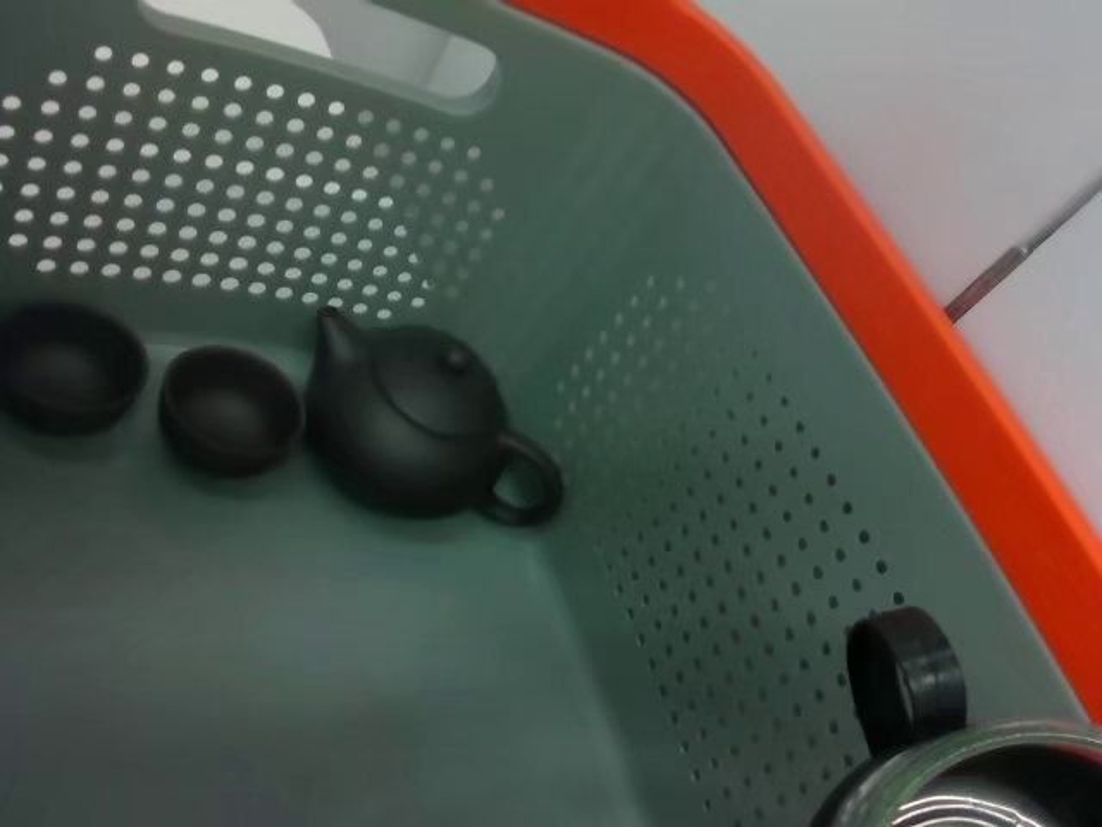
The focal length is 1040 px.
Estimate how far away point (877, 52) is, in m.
0.350
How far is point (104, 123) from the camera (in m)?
0.306
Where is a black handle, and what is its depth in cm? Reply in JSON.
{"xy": [513, 516], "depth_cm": 39.9}
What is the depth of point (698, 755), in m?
0.344
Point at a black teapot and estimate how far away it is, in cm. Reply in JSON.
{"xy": [407, 422], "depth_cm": 36.1}
